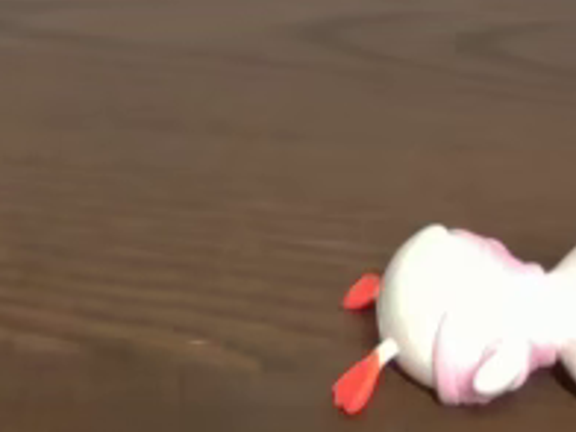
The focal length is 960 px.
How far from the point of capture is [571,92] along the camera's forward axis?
1.568ft

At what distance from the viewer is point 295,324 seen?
34.5 centimetres

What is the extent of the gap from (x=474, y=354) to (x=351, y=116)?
7.29 inches

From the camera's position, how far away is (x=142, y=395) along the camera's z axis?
31.7cm

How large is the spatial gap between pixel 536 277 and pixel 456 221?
0.086 metres

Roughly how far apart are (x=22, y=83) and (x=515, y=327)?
0.289m

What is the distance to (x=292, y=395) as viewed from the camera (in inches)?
12.53

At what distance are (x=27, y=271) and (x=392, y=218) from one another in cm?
14.7

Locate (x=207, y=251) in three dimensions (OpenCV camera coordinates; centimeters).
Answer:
(-3.2, 1.4, 37.7)

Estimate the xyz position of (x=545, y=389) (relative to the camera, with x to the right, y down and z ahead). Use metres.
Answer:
(0.087, 0.058, 0.323)

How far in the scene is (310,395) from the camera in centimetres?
31.8

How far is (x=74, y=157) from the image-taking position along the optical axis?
0.426 meters

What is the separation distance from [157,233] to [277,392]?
0.097 m

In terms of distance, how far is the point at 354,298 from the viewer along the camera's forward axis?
1.153ft

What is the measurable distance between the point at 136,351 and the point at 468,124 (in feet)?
0.672

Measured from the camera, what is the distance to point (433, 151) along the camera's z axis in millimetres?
435

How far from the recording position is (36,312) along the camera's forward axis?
0.346 meters

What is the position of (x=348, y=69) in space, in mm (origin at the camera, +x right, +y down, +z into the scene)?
(31, -76, 493)
